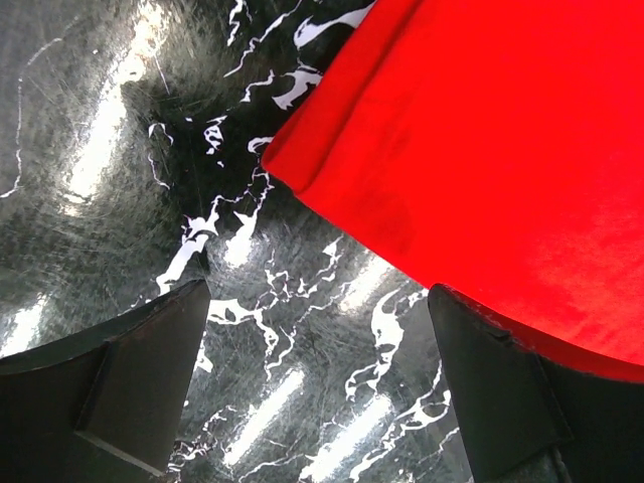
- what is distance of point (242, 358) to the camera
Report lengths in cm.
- 18.3 cm
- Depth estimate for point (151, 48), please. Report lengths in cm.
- 11.6 cm
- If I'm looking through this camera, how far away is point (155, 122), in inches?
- 5.0 in
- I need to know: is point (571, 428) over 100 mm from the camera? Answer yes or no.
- no
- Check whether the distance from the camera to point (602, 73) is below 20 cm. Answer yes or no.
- yes
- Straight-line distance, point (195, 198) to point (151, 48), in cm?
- 4.9 cm
